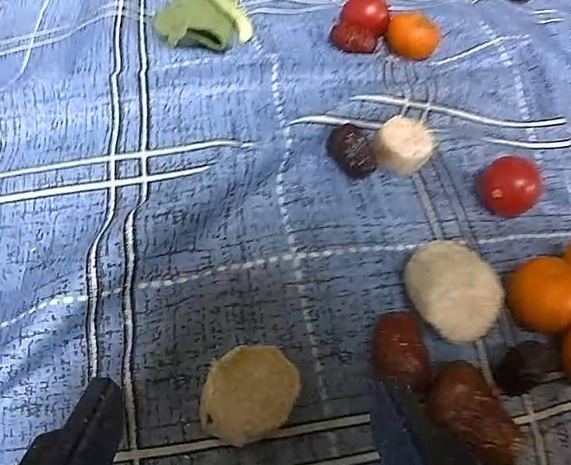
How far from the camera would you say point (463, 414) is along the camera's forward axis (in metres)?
0.147

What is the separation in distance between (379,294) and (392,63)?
156 millimetres

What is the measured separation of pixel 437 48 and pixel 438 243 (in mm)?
171

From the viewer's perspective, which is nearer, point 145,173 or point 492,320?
point 492,320

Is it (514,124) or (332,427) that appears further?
(514,124)

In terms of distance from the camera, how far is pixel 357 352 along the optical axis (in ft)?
0.594

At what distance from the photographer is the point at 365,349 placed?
0.596ft

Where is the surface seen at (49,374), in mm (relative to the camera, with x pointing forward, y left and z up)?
(163, 90, -54)

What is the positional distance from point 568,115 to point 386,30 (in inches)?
5.17

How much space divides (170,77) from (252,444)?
19.1cm

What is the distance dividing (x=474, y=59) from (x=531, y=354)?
201mm

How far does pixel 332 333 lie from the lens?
0.605ft

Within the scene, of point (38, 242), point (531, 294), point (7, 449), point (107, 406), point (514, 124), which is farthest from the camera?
point (514, 124)

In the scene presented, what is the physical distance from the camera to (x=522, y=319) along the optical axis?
18.1 cm

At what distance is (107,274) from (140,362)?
0.118 ft

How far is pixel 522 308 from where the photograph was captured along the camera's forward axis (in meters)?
0.180

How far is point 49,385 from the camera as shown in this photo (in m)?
0.161

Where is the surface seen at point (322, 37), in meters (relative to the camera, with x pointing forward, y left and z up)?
(0.293, -0.025, 0.126)

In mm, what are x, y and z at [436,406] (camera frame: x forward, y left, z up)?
(153, -53, -59)

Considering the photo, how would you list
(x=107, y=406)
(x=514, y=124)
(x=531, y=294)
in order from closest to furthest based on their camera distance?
1. (x=107, y=406)
2. (x=531, y=294)
3. (x=514, y=124)

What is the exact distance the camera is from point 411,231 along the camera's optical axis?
0.700 ft

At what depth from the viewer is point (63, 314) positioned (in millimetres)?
165

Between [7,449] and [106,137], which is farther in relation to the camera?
[106,137]
